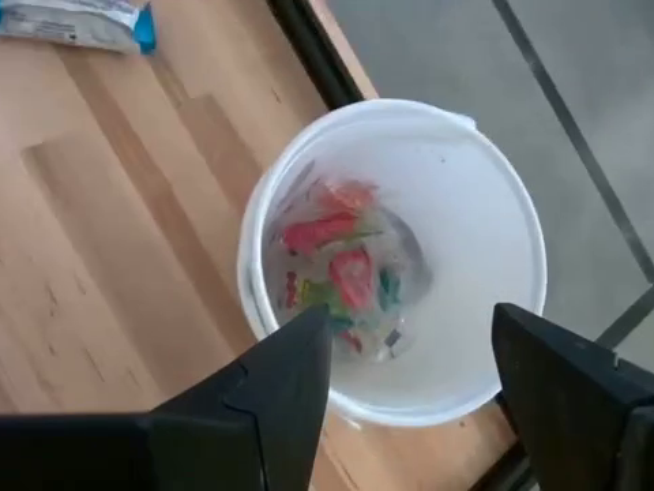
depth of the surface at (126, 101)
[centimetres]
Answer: It's roughly 28.8 cm from the lens.
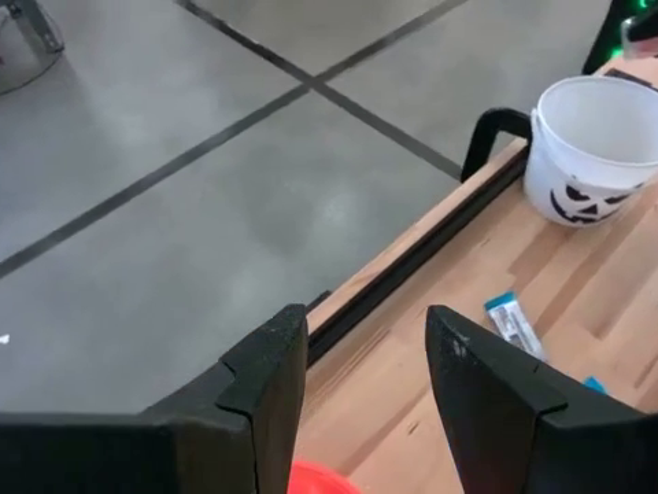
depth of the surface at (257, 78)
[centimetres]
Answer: It's roughly 221.7 cm from the lens.
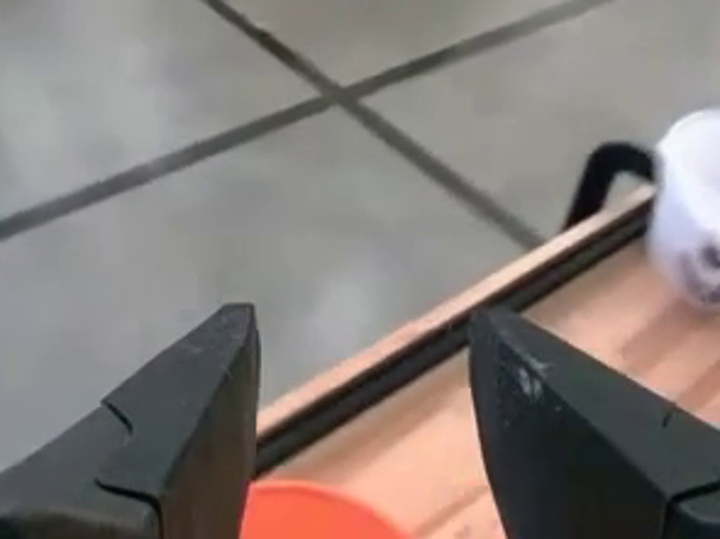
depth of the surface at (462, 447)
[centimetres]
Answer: It's roughly 57.3 cm from the lens.
